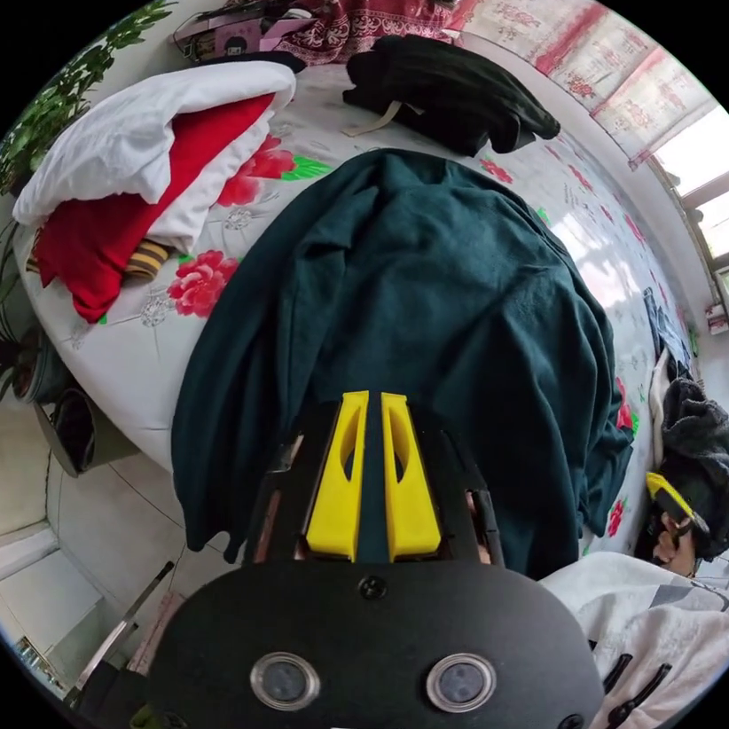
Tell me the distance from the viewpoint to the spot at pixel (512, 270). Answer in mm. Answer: Estimated at 315 mm.
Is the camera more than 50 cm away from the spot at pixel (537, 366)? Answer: No
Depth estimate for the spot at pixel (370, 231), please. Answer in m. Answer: 0.262 m.
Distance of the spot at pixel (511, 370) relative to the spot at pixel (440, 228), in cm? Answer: Roughly 19.7 cm in a straight line.
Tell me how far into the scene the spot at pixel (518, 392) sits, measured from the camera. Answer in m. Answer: It's 0.242 m away.
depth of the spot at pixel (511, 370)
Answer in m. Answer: 0.250 m from the camera.
